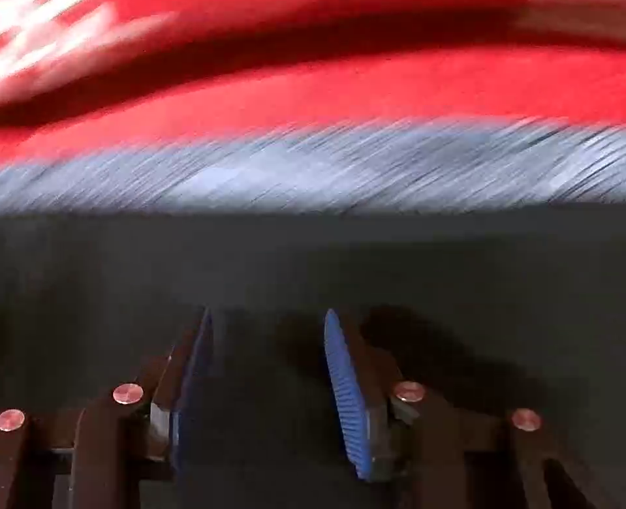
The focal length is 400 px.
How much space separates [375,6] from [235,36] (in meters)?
0.075

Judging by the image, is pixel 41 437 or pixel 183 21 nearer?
pixel 41 437

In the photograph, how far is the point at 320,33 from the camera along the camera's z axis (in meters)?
0.184

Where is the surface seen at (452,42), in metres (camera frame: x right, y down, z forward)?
(0.078, -0.111, 0.186)

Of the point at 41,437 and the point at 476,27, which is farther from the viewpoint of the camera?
the point at 476,27

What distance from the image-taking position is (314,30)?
0.182m

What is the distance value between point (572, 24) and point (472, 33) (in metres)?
0.062

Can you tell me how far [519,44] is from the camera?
179 millimetres

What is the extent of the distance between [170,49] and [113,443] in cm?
20.3

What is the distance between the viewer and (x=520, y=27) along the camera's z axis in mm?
169

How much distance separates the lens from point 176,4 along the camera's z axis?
16.5 centimetres

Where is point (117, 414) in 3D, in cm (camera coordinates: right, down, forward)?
(-3.8, 3.4, 7.0)

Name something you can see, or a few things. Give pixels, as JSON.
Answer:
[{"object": "waistband", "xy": [342, 169]}, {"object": "pants", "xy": [472, 274]}]

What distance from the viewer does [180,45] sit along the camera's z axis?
18.9cm

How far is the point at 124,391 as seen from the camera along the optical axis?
0.077m

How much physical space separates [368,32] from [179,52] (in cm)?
10.5

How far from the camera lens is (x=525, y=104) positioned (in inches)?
7.00
